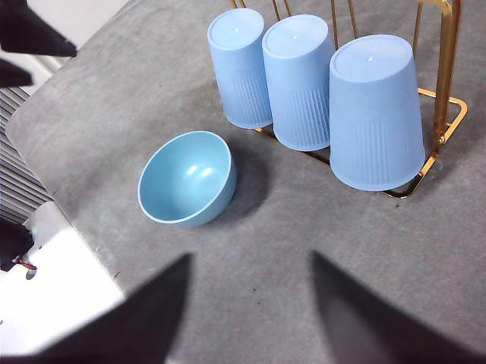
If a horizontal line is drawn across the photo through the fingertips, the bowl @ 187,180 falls above it.
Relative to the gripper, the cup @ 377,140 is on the right.
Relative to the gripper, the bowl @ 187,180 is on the left.
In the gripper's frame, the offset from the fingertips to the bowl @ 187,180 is 78 mm left, 85 mm down and 303 mm forward.
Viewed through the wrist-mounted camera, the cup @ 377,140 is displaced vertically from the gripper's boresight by 6 mm up.
